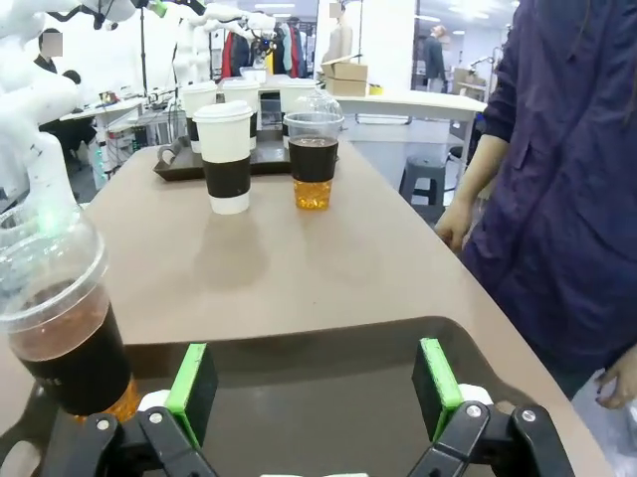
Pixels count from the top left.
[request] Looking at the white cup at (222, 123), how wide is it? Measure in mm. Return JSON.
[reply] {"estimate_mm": 71}
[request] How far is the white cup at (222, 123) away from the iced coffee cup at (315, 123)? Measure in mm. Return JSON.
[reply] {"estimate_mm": 130}
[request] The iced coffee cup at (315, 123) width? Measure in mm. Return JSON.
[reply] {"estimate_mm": 73}
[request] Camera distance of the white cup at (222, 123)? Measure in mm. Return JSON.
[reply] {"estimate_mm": 472}
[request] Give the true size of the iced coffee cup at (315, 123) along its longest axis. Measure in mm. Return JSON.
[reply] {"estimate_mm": 186}
